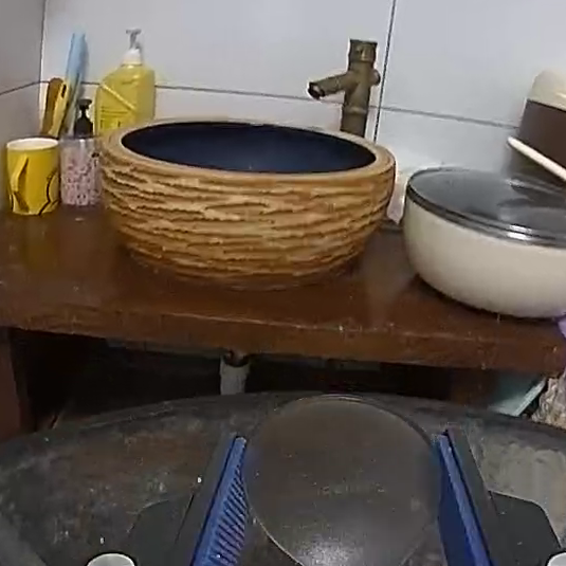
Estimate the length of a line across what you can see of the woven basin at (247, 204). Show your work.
Real size ≈ 34.5 cm
Edge pixels: (101, 205), (387, 205)
Size in the image = 387 − 101 = 286 px
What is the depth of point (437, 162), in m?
1.111
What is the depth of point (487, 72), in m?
1.056
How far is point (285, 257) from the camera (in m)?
0.716
